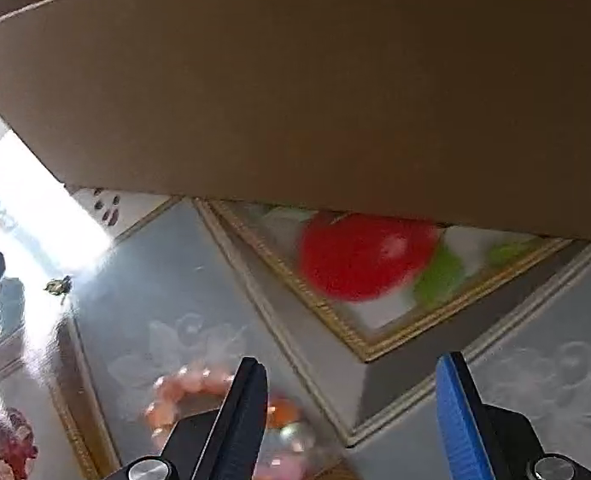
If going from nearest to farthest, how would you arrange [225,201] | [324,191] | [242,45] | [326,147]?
[242,45]
[326,147]
[324,191]
[225,201]

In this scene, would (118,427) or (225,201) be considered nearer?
(118,427)

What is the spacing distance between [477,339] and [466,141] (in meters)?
0.062

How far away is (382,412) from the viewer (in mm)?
152

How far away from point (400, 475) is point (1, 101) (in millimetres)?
238

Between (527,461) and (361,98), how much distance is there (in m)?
0.102

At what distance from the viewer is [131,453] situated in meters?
0.173

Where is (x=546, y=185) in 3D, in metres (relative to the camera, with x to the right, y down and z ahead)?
(0.074, -0.016, 0.143)

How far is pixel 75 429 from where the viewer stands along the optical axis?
18.8 centimetres

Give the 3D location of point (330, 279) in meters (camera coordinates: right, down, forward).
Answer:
(0.012, 0.014, 0.187)

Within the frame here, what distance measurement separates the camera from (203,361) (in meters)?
0.186

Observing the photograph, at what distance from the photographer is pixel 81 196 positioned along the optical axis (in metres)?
0.275

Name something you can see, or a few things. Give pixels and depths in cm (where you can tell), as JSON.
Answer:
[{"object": "bracelet", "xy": [170, 397]}, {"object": "box", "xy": [383, 68], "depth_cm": 12.9}]

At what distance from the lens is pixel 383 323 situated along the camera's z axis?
0.170 m

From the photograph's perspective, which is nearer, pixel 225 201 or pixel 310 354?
pixel 310 354

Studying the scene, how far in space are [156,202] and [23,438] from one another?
12.6cm

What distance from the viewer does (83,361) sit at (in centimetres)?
20.6

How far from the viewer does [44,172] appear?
305 millimetres
